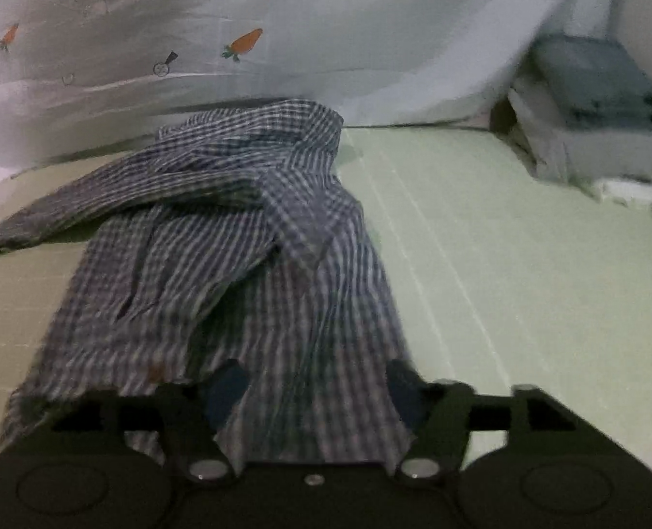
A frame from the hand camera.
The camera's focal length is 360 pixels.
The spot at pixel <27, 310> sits 25.6 cm from the camera.
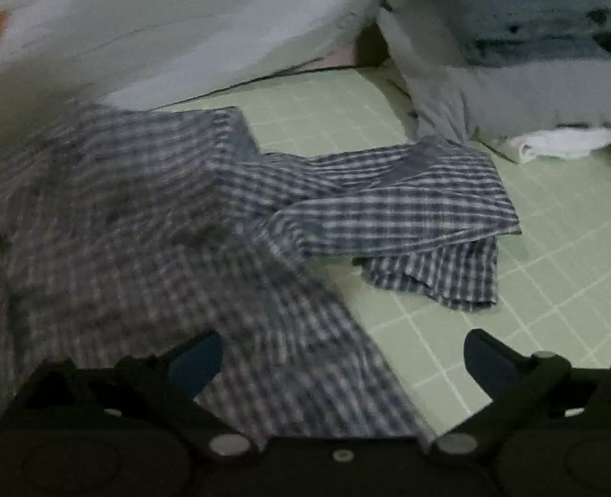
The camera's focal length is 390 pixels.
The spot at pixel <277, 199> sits 28.0 cm from the camera.
